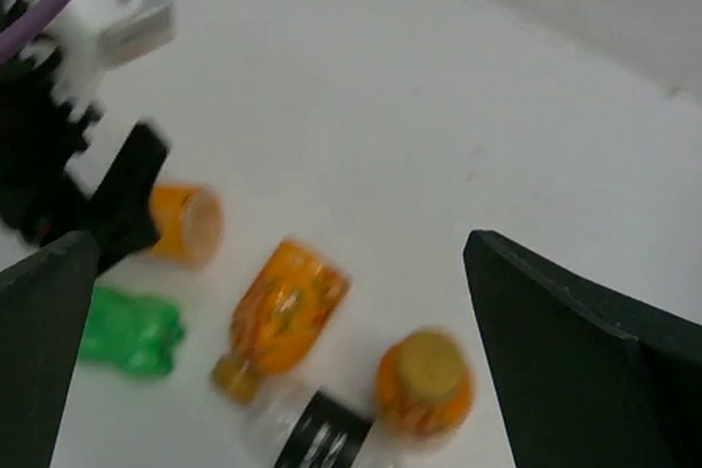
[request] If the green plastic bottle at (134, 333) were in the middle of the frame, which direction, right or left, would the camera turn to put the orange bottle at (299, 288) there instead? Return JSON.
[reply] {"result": "right"}
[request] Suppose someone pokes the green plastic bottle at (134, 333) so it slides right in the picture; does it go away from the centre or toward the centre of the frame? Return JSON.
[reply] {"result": "toward the centre"}
